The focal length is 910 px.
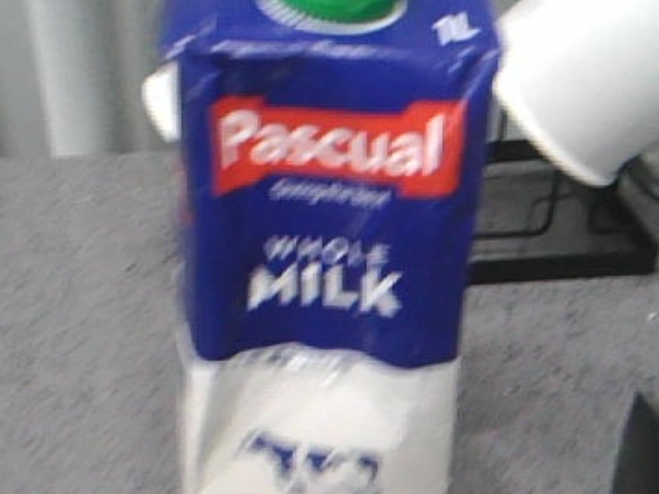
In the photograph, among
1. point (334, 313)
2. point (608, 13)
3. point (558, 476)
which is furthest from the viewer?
point (608, 13)

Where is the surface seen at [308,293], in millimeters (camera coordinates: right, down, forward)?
(-5, 11, 214)

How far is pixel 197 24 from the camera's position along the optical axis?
7.41 inches

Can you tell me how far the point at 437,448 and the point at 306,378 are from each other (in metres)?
0.041

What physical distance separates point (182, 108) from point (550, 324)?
274 mm

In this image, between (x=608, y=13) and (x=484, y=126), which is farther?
(x=608, y=13)

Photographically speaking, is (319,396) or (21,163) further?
(21,163)

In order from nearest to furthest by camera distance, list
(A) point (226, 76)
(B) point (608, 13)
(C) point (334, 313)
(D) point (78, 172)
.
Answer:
(A) point (226, 76) → (C) point (334, 313) → (B) point (608, 13) → (D) point (78, 172)

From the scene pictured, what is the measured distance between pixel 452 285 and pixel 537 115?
0.646ft

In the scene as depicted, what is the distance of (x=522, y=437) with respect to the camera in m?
0.360

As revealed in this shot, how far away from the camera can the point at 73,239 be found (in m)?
0.489

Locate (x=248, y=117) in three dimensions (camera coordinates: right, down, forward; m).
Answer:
(-0.017, -0.027, 0.193)

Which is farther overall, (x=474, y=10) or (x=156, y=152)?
(x=156, y=152)

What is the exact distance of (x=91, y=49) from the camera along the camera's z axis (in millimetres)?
547

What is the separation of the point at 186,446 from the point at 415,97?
11.3 centimetres

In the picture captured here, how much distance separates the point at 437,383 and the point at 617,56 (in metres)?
0.201

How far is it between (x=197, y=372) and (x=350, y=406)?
0.040 m

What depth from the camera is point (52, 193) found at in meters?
0.534

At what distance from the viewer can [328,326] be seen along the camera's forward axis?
219 mm

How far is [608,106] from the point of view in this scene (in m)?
0.381

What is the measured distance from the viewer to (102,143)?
58.0cm

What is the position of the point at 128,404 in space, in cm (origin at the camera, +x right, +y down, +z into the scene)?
(-8.5, 6.6, 37.7)

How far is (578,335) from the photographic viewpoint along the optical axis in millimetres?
415
